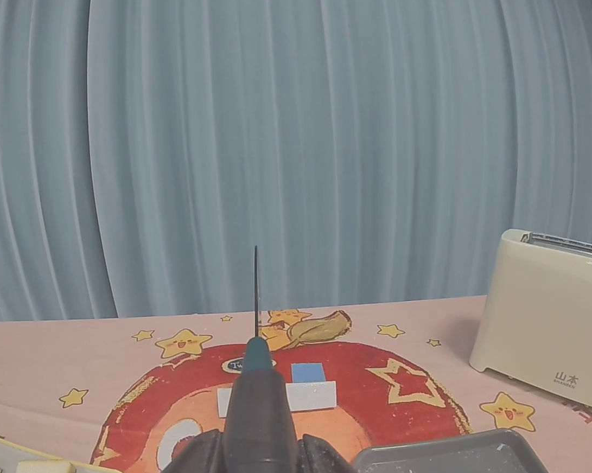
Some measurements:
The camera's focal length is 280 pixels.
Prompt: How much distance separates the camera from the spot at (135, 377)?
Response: 28.3 cm.

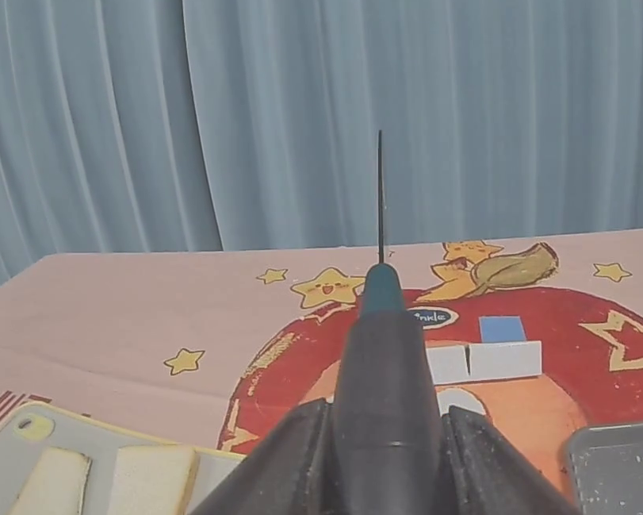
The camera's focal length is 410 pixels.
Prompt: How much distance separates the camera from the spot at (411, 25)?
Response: 81.6 cm.

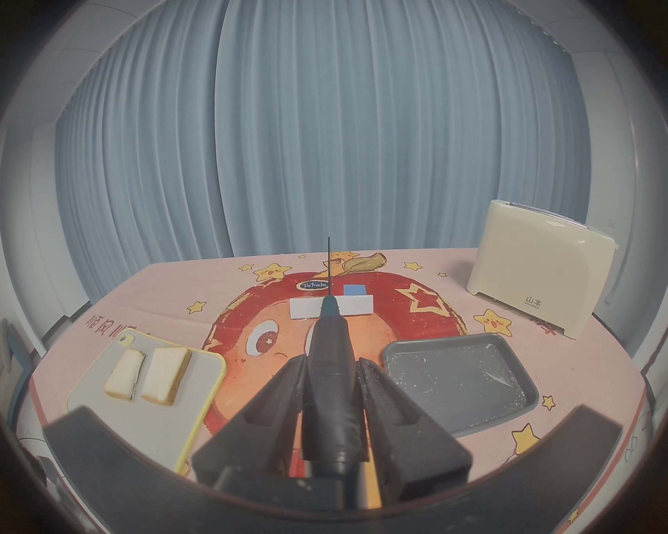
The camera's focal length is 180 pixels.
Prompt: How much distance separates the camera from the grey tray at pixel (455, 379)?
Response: 14.4 cm.

